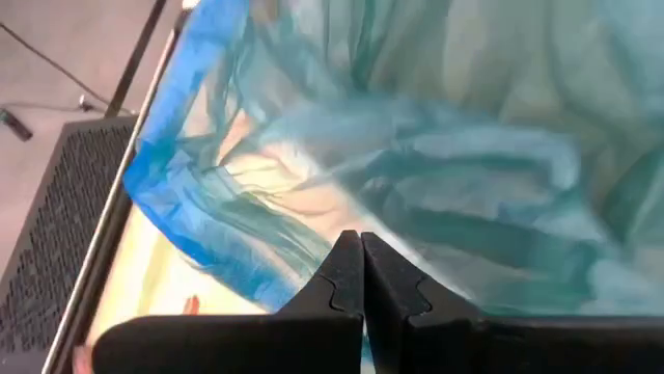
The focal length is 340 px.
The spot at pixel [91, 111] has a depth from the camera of 66.8 inches.
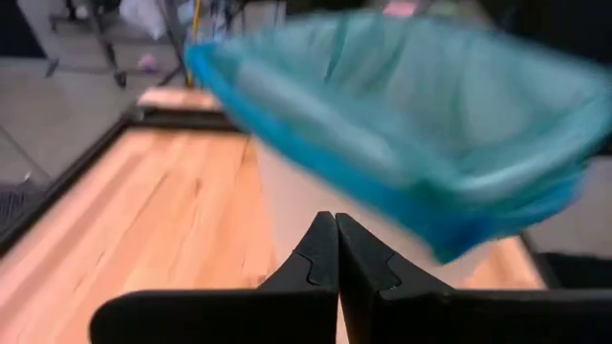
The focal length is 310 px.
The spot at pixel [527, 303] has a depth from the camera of 1.4 inches.
